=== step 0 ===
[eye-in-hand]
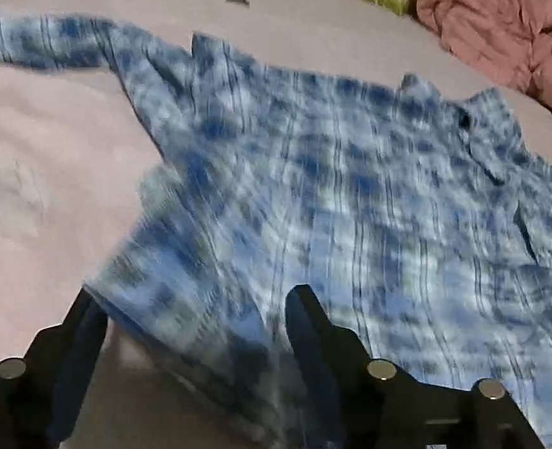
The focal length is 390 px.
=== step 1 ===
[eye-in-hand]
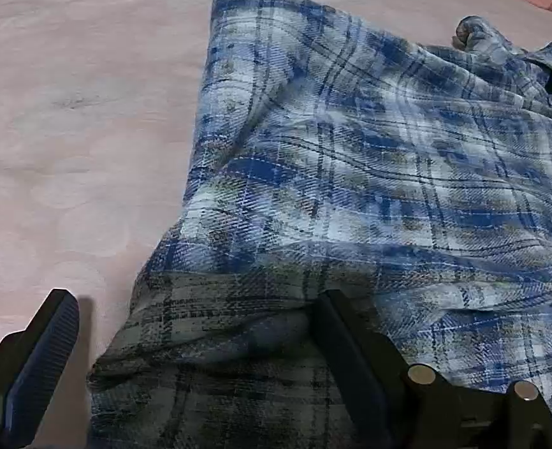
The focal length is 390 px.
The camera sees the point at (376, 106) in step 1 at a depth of 209 mm.
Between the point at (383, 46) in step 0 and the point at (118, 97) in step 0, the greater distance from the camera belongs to the point at (383, 46) in step 0.
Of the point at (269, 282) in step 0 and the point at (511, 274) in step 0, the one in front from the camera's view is the point at (269, 282) in step 0.
